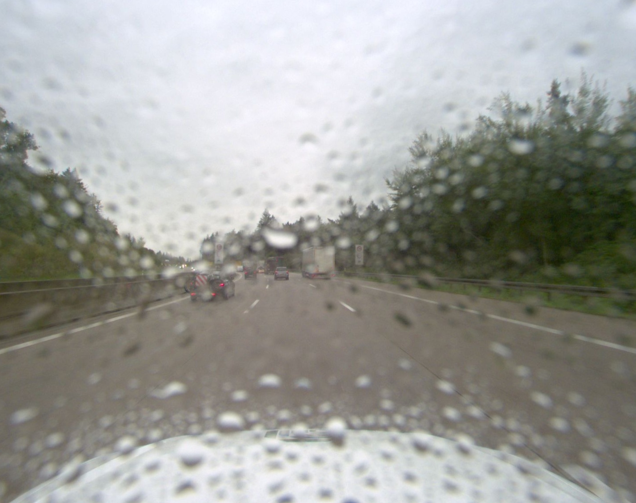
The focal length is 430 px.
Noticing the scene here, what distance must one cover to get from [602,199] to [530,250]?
5183 millimetres

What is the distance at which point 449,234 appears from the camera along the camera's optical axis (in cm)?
3593

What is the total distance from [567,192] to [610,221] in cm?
341

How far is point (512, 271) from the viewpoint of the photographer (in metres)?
29.0

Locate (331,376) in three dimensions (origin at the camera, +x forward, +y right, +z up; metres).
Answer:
(5.99, 0.17, -1.73)

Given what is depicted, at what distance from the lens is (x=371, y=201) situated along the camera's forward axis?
62072 mm

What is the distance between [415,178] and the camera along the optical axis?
44.2 meters

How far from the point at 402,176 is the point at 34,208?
194 feet

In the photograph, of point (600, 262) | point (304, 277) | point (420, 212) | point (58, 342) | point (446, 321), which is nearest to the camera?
point (58, 342)

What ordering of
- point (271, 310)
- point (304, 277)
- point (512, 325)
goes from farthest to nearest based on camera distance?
1. point (304, 277)
2. point (271, 310)
3. point (512, 325)

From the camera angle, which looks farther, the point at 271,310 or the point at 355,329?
the point at 271,310

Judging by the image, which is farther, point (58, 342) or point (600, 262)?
point (600, 262)

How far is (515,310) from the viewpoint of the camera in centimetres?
1439

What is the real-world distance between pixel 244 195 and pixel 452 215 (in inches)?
1265

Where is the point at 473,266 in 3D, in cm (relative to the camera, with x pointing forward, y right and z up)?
(3285, 1149, -114)

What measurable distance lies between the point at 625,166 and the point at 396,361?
22928mm

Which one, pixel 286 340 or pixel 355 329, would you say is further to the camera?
pixel 355 329

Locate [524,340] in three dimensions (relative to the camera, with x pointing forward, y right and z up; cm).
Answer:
(881, 409, -176)

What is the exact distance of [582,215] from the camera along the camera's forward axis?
26399 mm

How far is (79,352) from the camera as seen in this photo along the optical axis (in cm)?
780

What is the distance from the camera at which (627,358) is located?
23.1ft

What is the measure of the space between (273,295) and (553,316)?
1425 cm

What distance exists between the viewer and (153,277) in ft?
57.5
